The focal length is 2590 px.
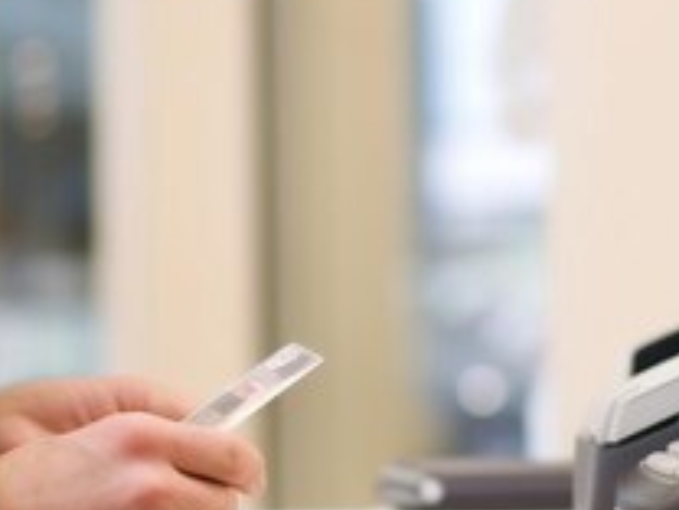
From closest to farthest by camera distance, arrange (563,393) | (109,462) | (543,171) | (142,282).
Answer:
(109,462)
(563,393)
(543,171)
(142,282)

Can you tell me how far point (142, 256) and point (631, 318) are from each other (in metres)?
1.73

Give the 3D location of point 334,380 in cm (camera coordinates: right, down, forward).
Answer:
(-1, 24, 500)

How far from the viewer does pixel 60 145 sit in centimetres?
535

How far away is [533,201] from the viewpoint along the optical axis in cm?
427

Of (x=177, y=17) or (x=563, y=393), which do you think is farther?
(x=177, y=17)

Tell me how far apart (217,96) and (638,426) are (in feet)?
11.2

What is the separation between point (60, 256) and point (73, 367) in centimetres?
23

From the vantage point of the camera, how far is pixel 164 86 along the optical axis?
16.1 ft

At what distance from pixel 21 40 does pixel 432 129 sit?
108 centimetres

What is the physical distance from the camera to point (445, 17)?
468 cm

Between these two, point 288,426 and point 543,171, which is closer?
point 543,171

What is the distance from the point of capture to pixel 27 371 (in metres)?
5.37

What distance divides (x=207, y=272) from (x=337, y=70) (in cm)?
46

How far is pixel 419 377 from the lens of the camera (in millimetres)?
4811

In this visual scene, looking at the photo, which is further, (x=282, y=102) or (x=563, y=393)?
(x=282, y=102)

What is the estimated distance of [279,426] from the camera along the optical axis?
5.10 m

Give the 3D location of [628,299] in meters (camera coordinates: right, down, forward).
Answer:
(0.37, 0.06, 3.36)

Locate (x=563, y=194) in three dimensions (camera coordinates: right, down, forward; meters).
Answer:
(0.30, -0.08, 3.48)

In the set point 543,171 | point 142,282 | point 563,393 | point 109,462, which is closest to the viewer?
point 109,462

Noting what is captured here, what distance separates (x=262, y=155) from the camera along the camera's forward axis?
16.6ft

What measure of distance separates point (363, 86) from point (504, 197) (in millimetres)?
578

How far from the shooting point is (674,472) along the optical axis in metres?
1.43
